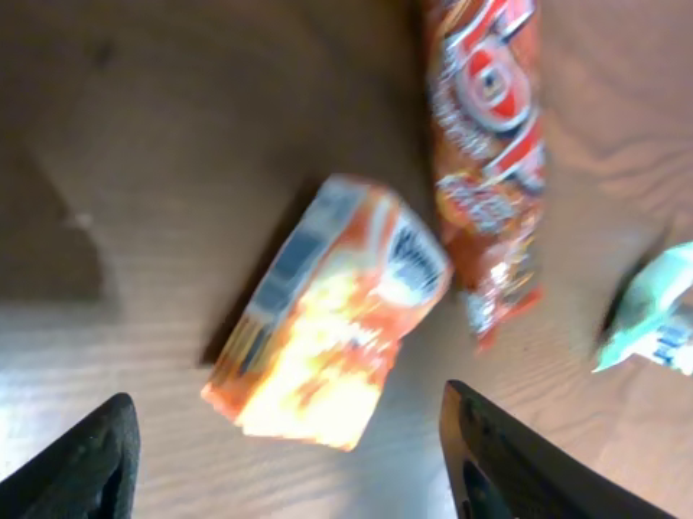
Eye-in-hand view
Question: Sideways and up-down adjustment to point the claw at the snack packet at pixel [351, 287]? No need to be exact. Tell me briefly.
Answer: Go 20 millimetres right and 11 millimetres up.

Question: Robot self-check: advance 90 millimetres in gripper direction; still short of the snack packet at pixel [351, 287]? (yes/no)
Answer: No

